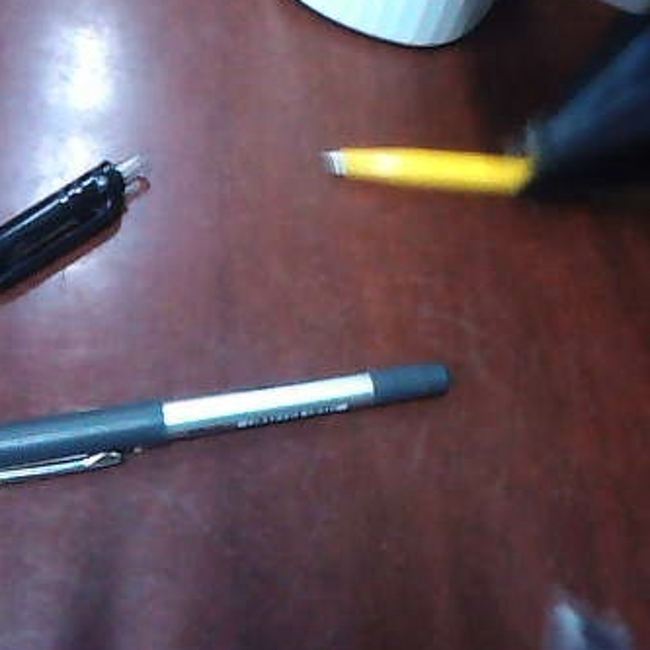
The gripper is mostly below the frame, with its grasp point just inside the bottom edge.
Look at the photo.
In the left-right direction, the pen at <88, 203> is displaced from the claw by 5.2 cm to the left.
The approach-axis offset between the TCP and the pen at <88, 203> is 17.1 cm.
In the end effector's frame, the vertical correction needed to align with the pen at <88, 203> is 2.8 cm down.
